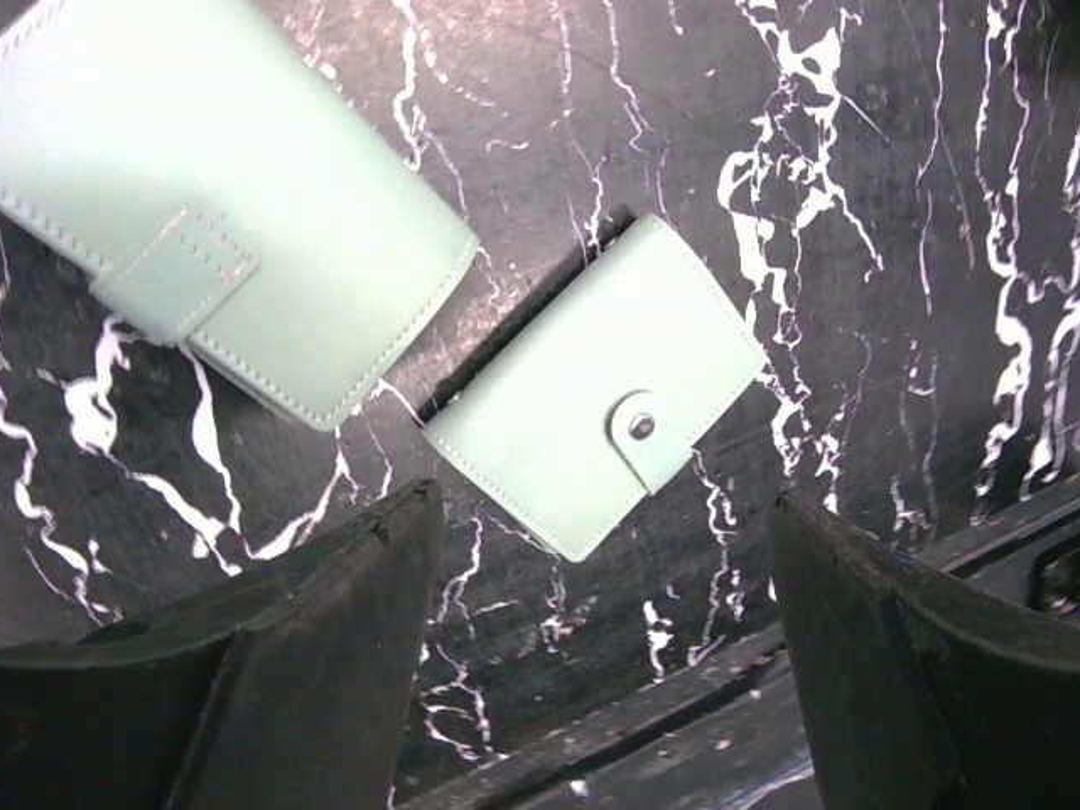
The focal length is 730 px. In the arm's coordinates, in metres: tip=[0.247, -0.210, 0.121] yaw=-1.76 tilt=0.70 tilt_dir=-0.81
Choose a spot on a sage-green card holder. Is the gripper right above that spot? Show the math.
Sage-green card holder: at (140, 125)
Spot straight below the gripper: (471, 379)
Error right in the image ~ -0.076 m
Error up in the image ~ 0.073 m
Image right, in the arm's axes = (cos(yaw), sin(yaw)) = (cos(-1.76), sin(-1.76)) = (-0.188, -0.982)
Image up, in the arm's axes = (-sin(yaw), cos(yaw)) = (0.982, -0.188)
Move = error right * image right + error up * image up = -0.076 * (-0.188, -0.982) + 0.073 * (0.982, -0.188) = (0.086, 0.061) m
Target = tip + move = (0.247, -0.210) + (0.086, 0.061) = (0.333, -0.149) m
Length of the move = sqrt(0.086**2 + 0.061**2) = 0.105 m
Lined up (within 0.02 m)? 0.105 >= 0.02, so no
